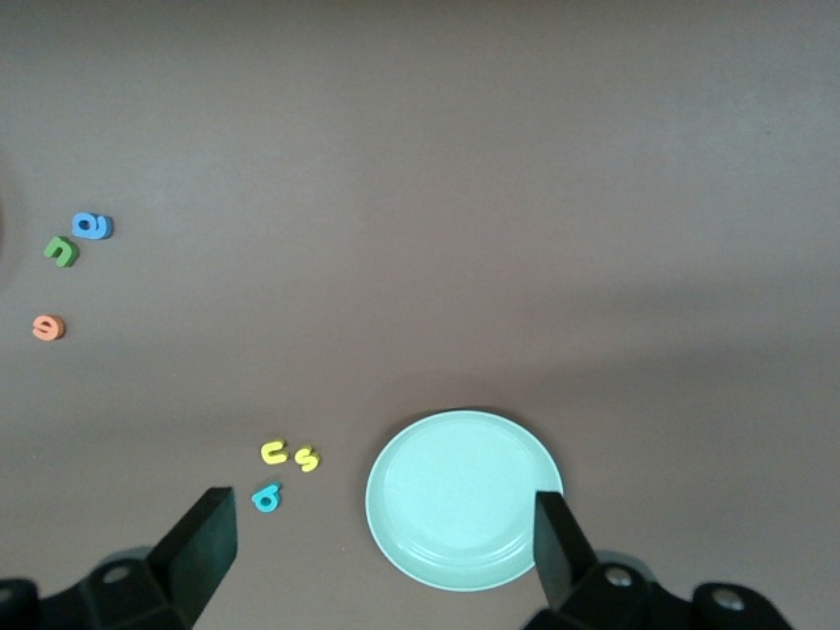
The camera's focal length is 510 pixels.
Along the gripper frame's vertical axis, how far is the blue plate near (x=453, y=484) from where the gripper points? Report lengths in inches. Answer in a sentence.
The gripper's vertical error to the blue plate near (x=453, y=484), expressed in its own frame, is 6.1 in down.

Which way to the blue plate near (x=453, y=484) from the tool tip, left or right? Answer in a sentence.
The blue plate near (x=453, y=484) is positioned to the gripper's right.

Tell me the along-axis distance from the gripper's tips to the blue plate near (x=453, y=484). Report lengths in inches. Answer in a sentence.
The forward distance from the fingertips along the gripper's pointing direction to the blue plate near (x=453, y=484) is 13.6 in.

